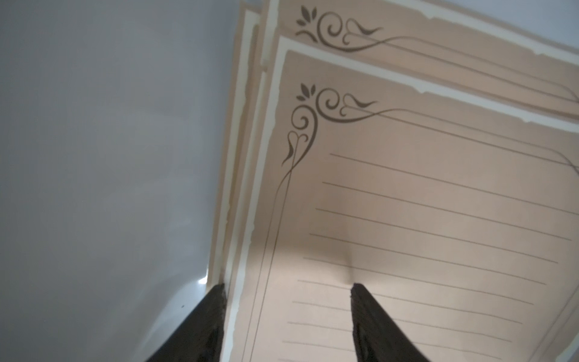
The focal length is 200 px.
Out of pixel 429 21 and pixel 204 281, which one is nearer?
pixel 429 21

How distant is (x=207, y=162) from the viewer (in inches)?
3.49

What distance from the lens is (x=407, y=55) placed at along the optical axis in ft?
0.256

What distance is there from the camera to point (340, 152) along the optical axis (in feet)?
0.281

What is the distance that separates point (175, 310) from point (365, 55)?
0.462 feet

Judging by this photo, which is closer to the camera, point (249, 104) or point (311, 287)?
point (249, 104)

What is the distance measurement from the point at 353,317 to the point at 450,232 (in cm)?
5.9

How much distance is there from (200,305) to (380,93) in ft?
0.347

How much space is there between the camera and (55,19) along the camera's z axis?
0.235 feet

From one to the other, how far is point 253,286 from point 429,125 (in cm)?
10.4

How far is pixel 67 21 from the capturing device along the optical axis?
72mm

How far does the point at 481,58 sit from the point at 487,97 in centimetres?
1.5

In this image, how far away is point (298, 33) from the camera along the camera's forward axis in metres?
0.074

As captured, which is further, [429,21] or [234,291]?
[234,291]

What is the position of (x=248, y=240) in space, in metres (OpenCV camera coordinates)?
(-0.018, 0.026, 0.092)

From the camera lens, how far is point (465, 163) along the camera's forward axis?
0.291 feet

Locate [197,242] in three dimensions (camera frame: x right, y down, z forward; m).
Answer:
(-0.044, 0.028, 0.097)

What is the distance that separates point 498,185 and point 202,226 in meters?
0.137

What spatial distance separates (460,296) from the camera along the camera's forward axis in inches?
4.14

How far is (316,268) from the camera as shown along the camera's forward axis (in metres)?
0.098

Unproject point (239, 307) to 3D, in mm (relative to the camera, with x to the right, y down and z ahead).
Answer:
(-24, 59, 101)

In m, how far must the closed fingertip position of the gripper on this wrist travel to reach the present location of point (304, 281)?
0.010

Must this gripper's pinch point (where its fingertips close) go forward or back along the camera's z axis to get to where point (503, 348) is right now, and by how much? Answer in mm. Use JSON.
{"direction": "forward", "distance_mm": 19}

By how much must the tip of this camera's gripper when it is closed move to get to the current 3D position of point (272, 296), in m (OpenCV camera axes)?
(-0.008, 0.003, 0.005)

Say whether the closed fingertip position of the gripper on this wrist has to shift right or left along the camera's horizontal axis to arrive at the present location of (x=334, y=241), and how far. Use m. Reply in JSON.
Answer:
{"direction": "right", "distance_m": 0.022}
